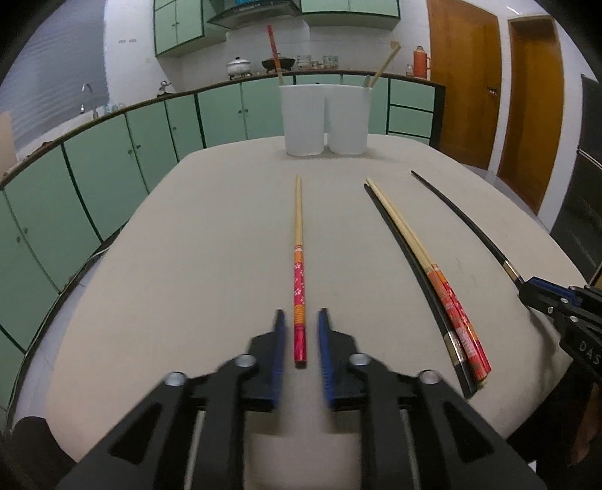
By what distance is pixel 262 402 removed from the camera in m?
0.063

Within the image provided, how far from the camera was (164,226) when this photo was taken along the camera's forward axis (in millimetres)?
221

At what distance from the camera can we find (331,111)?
317 mm

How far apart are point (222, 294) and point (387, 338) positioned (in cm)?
10.8

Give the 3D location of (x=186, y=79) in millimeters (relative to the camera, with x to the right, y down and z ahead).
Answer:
(-1354, -2106, 1890)

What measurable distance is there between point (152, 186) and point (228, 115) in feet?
3.036

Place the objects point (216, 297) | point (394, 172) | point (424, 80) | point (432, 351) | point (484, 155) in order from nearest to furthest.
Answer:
point (432, 351) < point (216, 297) < point (394, 172) < point (424, 80) < point (484, 155)

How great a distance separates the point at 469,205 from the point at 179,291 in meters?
0.326

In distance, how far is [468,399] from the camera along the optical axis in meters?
0.081

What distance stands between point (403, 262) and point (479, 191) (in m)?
0.247

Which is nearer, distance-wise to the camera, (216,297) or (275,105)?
(216,297)

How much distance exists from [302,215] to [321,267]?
0.235 ft

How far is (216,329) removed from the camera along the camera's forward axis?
5.03 inches

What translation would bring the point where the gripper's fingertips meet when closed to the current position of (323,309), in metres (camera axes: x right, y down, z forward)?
(0.013, -0.005, -0.003)

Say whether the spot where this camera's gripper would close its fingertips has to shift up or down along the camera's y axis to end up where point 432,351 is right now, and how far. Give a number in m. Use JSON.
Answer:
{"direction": "down", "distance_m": 0.019}

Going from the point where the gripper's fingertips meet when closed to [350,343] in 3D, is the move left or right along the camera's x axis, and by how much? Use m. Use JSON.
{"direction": "right", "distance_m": 0.022}

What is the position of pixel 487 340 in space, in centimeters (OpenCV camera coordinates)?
(12.0, 5.4, 10.5)

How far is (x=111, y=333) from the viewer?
0.120 meters

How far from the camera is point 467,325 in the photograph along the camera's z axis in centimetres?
10.7

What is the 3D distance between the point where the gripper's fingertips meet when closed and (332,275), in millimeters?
41

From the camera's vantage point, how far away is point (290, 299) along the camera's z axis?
0.143 metres

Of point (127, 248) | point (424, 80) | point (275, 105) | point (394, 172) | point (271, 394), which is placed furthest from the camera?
point (275, 105)

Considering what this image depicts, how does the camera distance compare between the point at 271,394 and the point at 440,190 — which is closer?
the point at 271,394

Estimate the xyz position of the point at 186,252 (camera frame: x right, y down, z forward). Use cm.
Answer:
(-10.0, -0.3, 18.4)

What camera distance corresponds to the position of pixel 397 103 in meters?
1.393

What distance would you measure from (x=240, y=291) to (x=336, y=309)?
6.4 cm

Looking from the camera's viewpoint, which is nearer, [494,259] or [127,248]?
[494,259]
